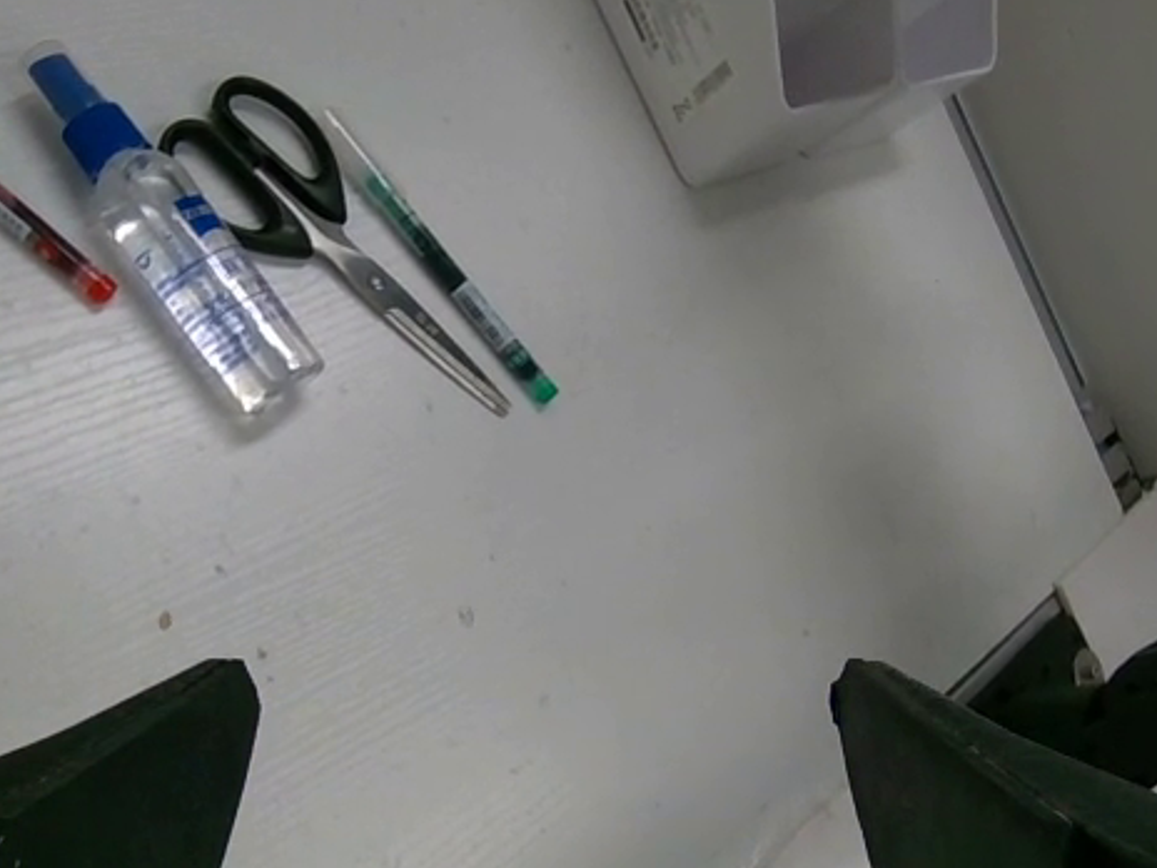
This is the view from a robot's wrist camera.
the bottle @ (x=180, y=253) grasp width: 34 mm
the bottle @ (x=180, y=253) estimated length: 132 mm
dist the bottle @ (x=180, y=253) to the green pen @ (x=362, y=173): 95 mm
